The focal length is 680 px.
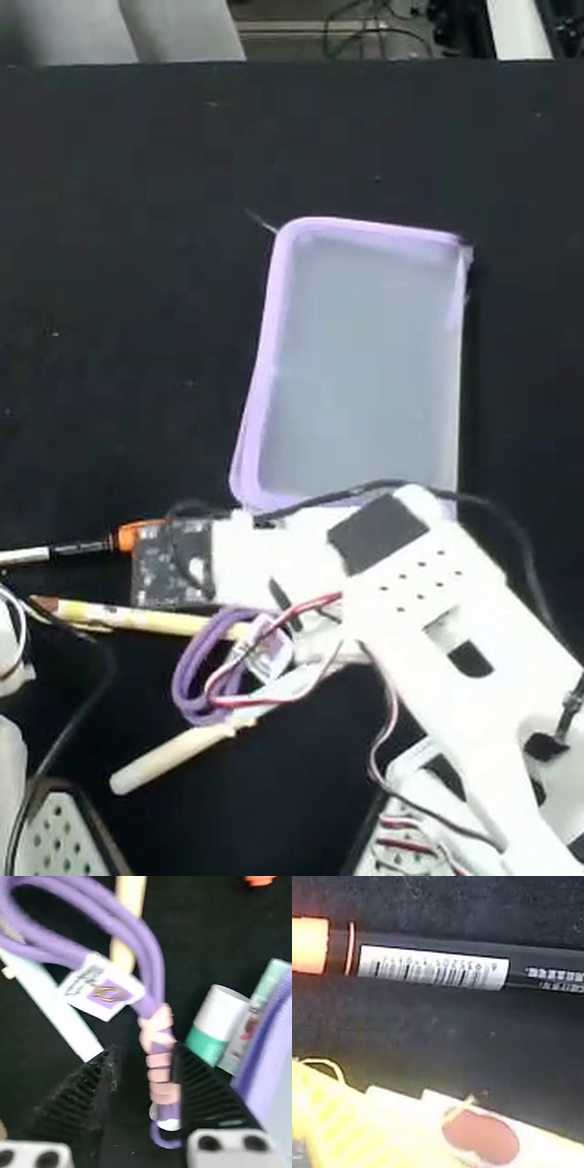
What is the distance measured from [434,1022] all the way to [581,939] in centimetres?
3.9

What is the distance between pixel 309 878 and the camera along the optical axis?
158 mm

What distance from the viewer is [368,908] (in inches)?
6.25

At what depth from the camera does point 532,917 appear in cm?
16.3

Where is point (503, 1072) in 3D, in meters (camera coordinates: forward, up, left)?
(0.160, -0.011, -0.015)

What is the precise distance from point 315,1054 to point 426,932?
1.50 inches

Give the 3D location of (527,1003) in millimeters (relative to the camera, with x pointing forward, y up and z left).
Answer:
(161, 4, -20)

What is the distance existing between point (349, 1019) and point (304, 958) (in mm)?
19

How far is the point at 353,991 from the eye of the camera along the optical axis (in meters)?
0.158

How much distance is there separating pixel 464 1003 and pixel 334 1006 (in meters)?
0.030

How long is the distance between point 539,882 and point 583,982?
2.7 cm

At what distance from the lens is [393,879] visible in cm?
16.0

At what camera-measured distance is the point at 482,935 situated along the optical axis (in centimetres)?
16.0

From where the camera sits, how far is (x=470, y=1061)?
160 millimetres

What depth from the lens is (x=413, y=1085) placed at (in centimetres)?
15.8

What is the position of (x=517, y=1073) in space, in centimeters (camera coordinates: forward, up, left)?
(16.1, -1.2, -1.8)

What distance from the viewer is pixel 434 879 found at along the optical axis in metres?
0.161
